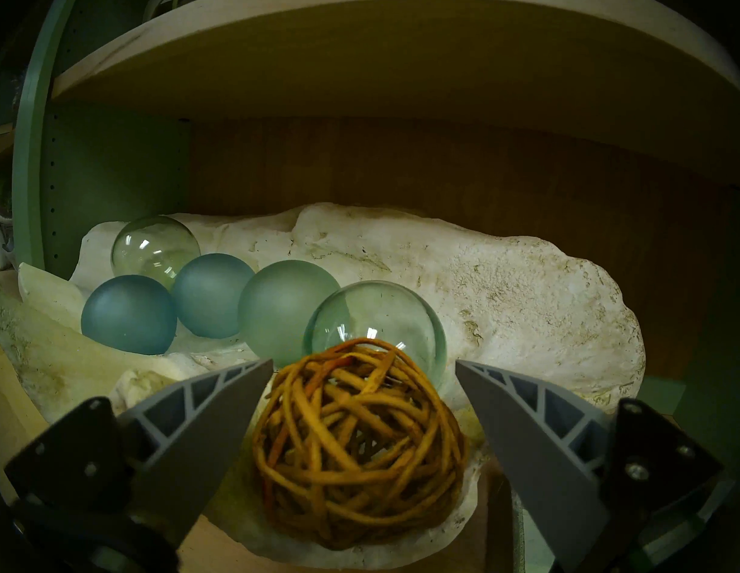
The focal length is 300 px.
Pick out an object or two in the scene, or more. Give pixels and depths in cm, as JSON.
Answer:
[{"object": "wooden shelf", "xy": [357, 51], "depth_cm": 18.8}, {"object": "big cream clam shell", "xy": [504, 290], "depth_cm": 21.4}]

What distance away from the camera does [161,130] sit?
0.431 metres

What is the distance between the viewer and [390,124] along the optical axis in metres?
0.389

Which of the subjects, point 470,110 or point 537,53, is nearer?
point 537,53

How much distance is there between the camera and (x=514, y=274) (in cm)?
21.2

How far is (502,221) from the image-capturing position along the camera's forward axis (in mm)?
376

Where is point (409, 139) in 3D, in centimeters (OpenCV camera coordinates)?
(5.4, -19.8, 38.6)

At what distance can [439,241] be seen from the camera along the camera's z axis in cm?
26.3

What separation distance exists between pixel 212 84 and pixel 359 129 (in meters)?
0.200

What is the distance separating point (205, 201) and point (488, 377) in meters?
0.566

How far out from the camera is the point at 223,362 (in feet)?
0.859

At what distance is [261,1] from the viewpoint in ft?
0.453

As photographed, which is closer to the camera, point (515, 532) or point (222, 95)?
point (515, 532)

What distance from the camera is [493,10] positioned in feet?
0.380

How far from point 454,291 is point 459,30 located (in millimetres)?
177

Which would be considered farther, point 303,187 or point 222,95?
point 303,187

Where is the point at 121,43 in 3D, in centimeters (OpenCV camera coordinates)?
(-21.2, -20.9, 17.9)

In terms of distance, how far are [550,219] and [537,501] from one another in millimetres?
374
